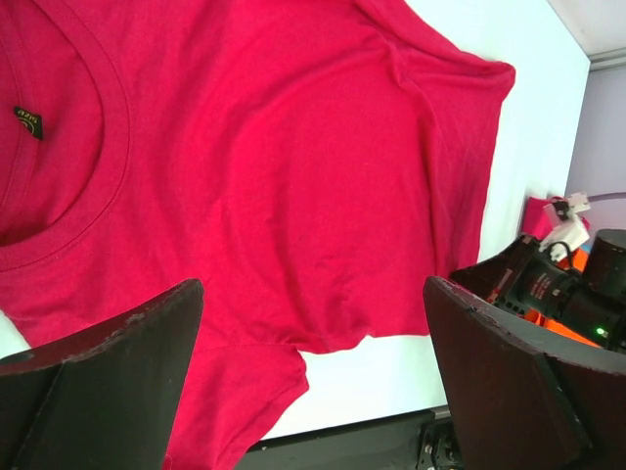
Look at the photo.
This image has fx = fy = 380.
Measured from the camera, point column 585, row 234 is 18.4 in away.
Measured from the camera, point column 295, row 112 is 14.8 in away.
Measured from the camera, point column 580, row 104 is 31.6 in away.
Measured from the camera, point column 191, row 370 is 13.2 in away.
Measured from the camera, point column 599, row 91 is 32.5 in away.
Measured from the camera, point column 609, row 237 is 15.1 in away.
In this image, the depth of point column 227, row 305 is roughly 13.9 in.
